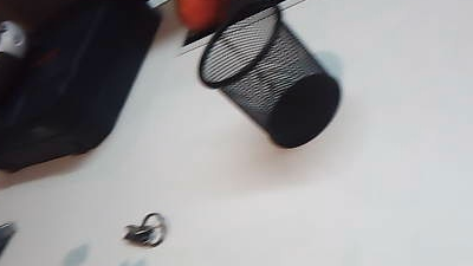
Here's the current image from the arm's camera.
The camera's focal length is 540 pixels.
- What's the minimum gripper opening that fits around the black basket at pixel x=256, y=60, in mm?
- roughly 72 millimeters
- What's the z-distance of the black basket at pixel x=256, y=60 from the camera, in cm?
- roughly 41.8 centimeters
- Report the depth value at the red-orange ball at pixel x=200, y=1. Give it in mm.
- roughly 713 millimeters
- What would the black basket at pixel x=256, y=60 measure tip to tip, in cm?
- roughly 12.9 centimeters
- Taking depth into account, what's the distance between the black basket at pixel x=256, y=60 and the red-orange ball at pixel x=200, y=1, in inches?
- roughly 13.3 inches
